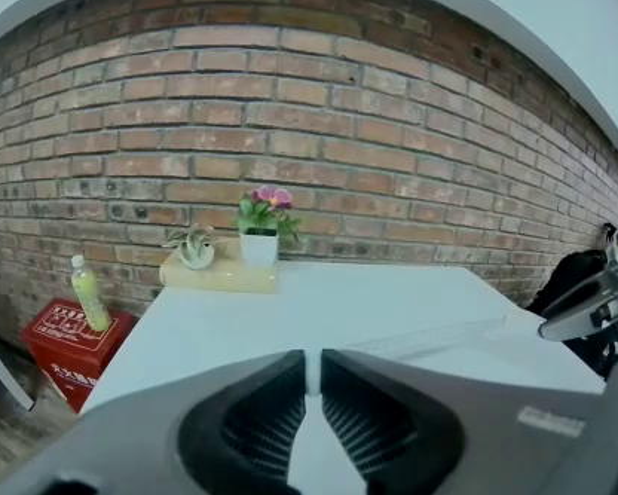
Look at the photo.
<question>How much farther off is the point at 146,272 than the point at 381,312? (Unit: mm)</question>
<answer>Around 124mm.</answer>
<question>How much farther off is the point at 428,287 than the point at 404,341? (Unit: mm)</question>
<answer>Around 168mm.</answer>
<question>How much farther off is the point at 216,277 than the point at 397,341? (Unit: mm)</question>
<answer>Around 54mm.</answer>
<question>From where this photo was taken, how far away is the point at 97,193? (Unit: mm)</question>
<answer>Around 430mm.</answer>
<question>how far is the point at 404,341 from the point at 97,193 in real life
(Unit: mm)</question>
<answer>Around 755mm.</answer>
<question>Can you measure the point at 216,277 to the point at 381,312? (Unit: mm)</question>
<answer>Around 310mm.</answer>
